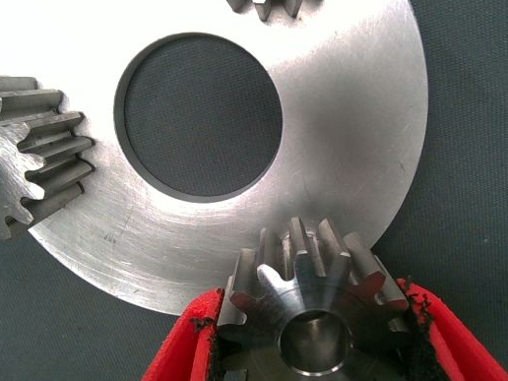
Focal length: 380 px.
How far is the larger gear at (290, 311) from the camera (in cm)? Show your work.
Physical size ~ 3.6 cm
Endpoints: (231, 278), (378, 361)
Size in the image = sqrt((378 - 231)**2 + (361 - 278)**2) = 169 px
Distance = focal length * physical size / size in the image = 380 * 3.6 / 169 = 8.1 cm
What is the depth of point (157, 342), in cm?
14.4
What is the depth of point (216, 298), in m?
0.088
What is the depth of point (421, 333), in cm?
7.6
